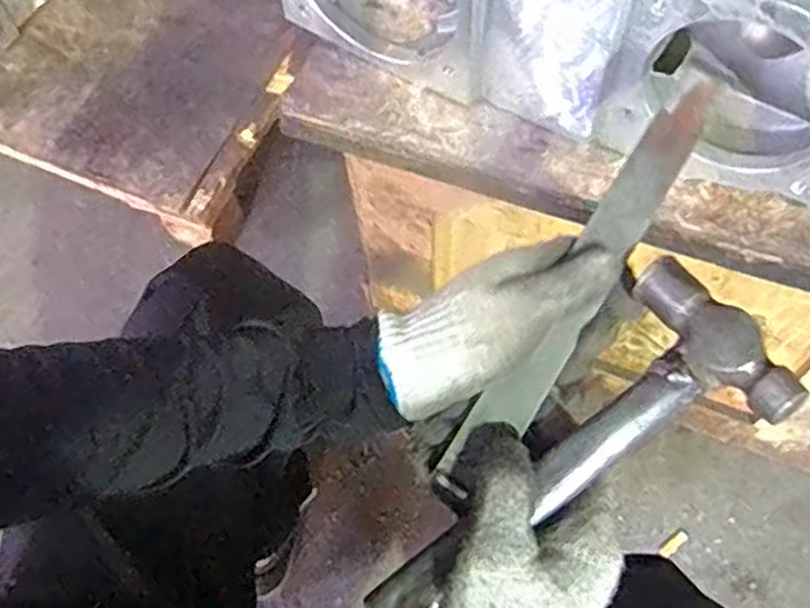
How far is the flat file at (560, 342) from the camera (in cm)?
39.6
